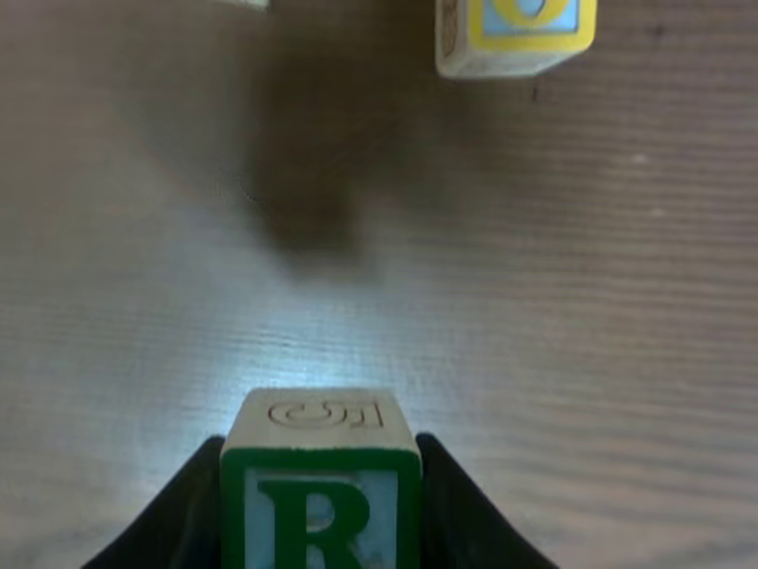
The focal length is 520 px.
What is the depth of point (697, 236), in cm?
15.8
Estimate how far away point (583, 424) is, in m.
0.171
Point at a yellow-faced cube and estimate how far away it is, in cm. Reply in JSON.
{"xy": [504, 38], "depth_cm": 11.8}
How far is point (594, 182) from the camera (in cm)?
15.4
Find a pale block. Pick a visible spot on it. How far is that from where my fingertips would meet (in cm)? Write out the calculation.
Where the fingertips would meet: pixel (305, 467), depth ≈ 9.5 cm
Pale block: pixel (322, 465), depth ≈ 7.4 cm
Ahead = object depth − fingertip depth = 7.4 − 9.5 = -2.1 cm
Right of the fingertips ≈ 0.3 cm
Down from the fingertips ≈ -0.8 cm
Total distance = √(ahead² + right² + down²) = √((-2.1)² + 0.3² + (-0.8)²) = 2.3 cm
